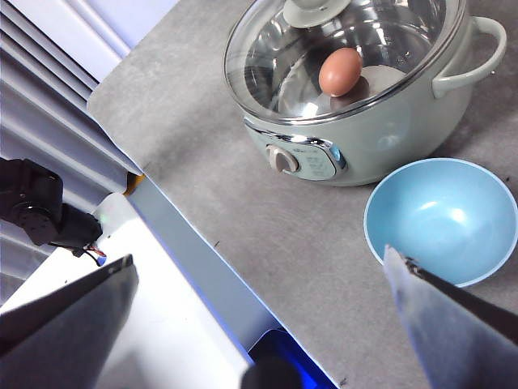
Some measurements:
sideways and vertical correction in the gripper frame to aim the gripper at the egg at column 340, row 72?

right: 82 millimeters, up: 51 millimeters

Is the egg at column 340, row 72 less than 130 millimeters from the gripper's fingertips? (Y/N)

N

